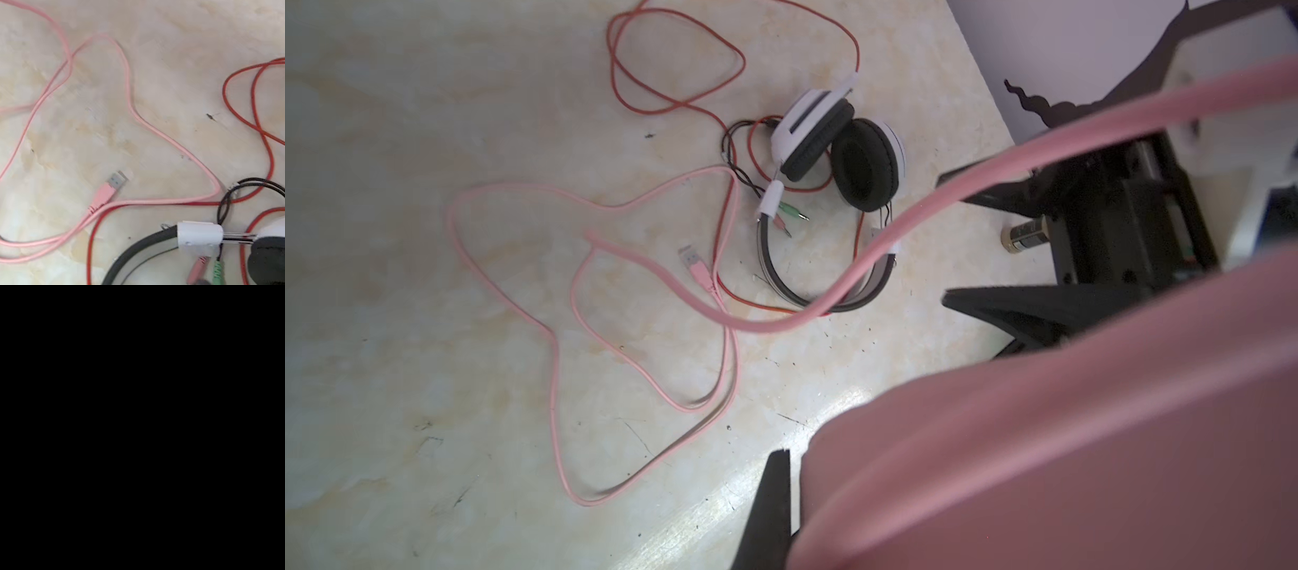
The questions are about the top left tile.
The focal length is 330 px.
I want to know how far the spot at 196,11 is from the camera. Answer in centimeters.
47.2
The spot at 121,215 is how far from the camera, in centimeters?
33.9
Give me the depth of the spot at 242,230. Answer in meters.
0.342
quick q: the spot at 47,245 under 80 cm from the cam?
yes
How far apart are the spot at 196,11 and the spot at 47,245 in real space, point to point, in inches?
13.8
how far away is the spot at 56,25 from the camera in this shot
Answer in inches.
17.8
